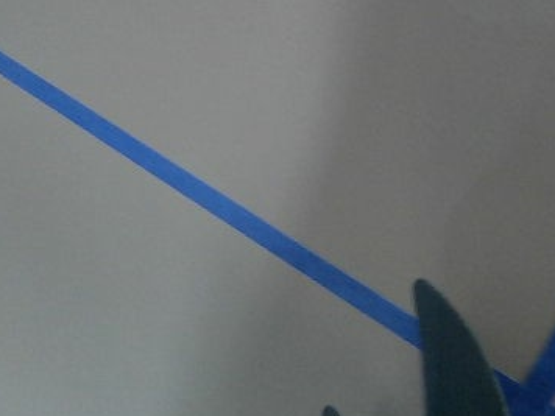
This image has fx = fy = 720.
the surface at (47, 145) farther than the surface at (537, 53) by = 118 mm
the surface at (303, 415) farther than the surface at (315, 75) by = 50 mm
the surface at (300, 363) farther than the surface at (438, 16) by = 71 mm
the surface at (253, 173) depth (from camera) = 260 mm
the surface at (253, 173) distance from the surface at (537, 53) = 108 mm
the surface at (315, 75) to the surface at (47, 145) straight line = 138 mm
the surface at (300, 363) / the surface at (303, 415) distance = 22 mm
